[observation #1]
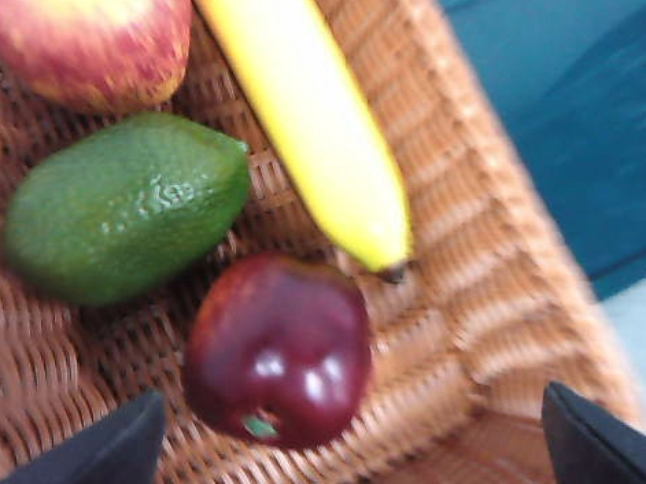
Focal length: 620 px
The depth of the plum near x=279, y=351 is 19 centimeters.
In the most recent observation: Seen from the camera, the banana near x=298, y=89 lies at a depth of 23 centimeters.
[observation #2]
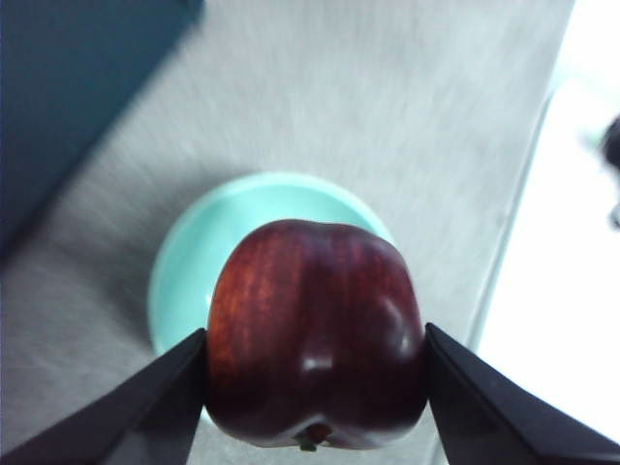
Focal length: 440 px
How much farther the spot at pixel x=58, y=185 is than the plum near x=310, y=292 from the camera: 13 centimeters.
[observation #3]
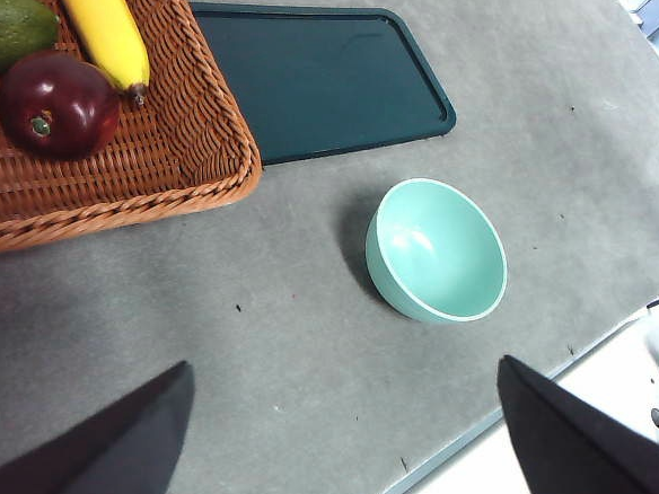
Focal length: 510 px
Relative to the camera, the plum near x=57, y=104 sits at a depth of 30 centimeters.
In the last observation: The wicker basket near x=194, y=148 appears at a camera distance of 36 centimeters.
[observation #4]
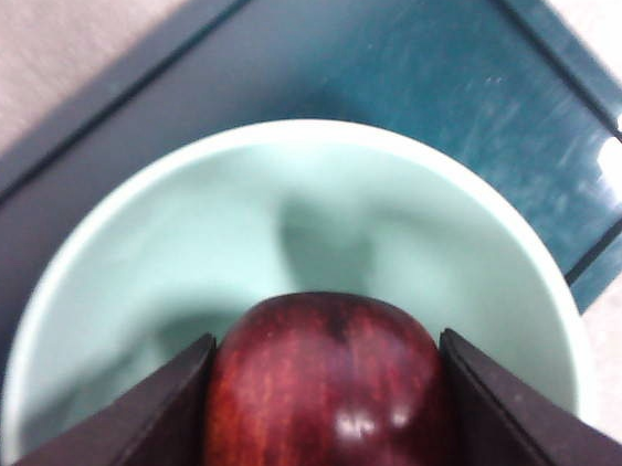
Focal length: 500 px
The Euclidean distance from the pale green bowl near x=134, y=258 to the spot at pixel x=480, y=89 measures 13 centimeters.
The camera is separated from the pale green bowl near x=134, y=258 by 13 centimeters.
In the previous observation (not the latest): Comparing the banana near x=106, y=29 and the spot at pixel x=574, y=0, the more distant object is the spot at pixel x=574, y=0.
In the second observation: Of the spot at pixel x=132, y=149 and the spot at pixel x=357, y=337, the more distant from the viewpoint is the spot at pixel x=132, y=149.
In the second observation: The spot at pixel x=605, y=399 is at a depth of 32 centimeters.
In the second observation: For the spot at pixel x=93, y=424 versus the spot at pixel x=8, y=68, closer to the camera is the spot at pixel x=93, y=424.
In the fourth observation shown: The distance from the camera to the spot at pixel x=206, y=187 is 13 centimeters.
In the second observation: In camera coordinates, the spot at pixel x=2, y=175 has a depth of 22 centimeters.
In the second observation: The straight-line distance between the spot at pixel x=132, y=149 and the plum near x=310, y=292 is 19 centimeters.
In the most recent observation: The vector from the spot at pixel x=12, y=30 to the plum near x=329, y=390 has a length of 16 centimeters.
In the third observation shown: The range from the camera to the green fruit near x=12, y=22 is 31 centimeters.
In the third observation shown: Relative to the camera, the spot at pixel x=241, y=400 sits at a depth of 33 centimeters.
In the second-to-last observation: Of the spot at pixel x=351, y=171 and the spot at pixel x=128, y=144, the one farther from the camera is the spot at pixel x=351, y=171.
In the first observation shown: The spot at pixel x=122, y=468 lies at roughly 11 centimeters from the camera.
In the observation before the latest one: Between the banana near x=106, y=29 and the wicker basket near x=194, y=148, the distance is 9 centimeters.
